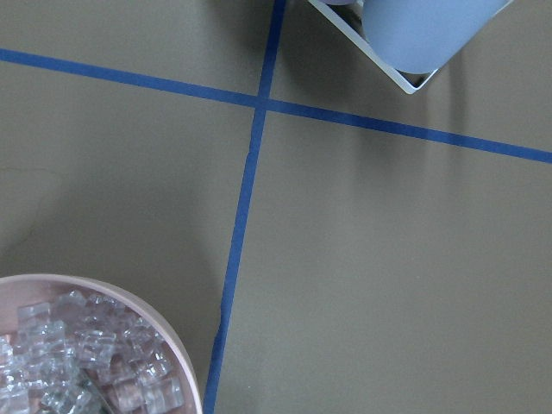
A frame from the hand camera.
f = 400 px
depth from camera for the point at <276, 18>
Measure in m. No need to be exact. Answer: 0.35 meters
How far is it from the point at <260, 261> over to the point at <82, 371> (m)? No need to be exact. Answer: 0.16 meters
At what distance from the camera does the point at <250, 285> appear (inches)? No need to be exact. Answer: 14 inches
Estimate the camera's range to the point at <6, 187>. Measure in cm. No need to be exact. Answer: 33 centimeters
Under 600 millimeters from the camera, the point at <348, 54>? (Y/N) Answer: Y
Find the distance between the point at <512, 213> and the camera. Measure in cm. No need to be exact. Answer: 36 centimeters
